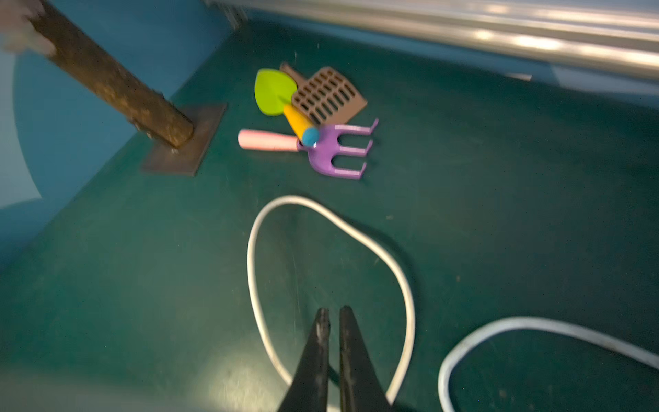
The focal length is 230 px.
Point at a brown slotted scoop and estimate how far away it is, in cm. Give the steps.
Location: (328, 99)
Edges: (301, 112), (335, 70)
Size in pixels = √((335 − 301)² + (112 − 70)²) = 54 px
Physical size ≈ 8.2 cm
Distance from the camera = focal length × physical size ÷ size in pixels = 230 × 8.2 ÷ 54 = 34.9 cm
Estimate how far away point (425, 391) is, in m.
0.188
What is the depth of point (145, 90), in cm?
35.1
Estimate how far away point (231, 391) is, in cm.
23.2
